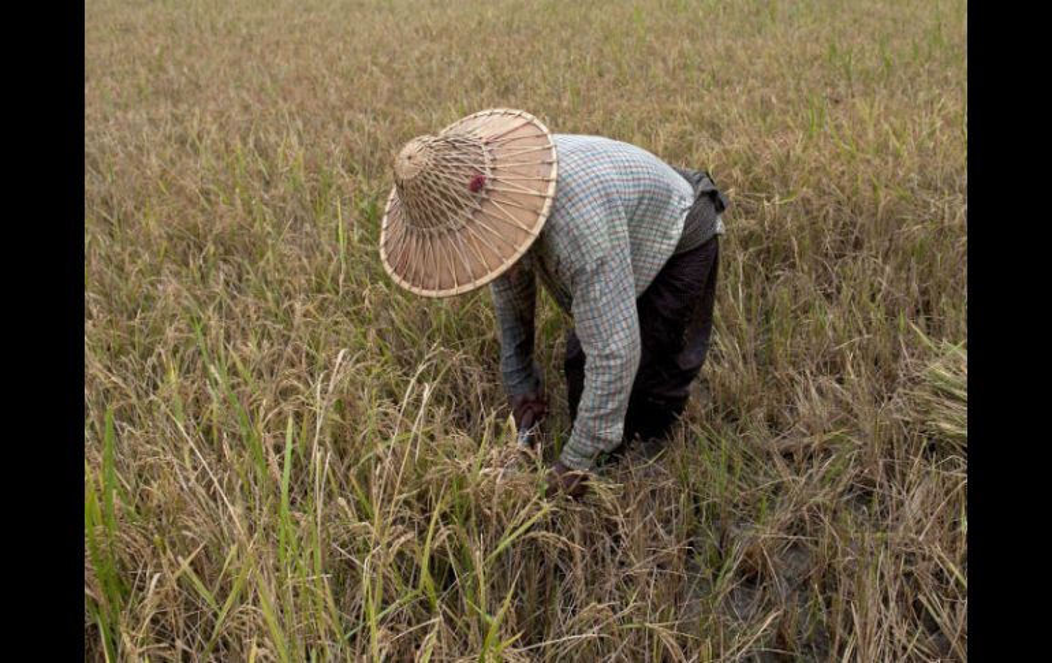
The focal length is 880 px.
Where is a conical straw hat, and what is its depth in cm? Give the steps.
Position in the image: (467, 203)
Endpoints: (398, 283), (537, 119)
Size in the image = sqrt((537 - 398)^2 + (283 - 119)^2) = 215 px
Physical size ≈ 42.9 cm
Distance = focal length * physical size / size in the image = 880 * 42.9 / 215 = 175.6 cm
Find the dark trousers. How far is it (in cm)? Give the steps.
Position in the image: (661, 342)
Endpoints: (626, 440), (716, 235)
Size in the image = sqrt((716 - 626)^2 + (440 - 235)^2) = 224 px
Physical size ≈ 56.9 cm
Distance = focal length * physical size / size in the image = 880 * 56.9 / 224 = 223.5 cm
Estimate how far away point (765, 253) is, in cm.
290.9
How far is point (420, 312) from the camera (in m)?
2.604
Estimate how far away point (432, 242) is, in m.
1.790
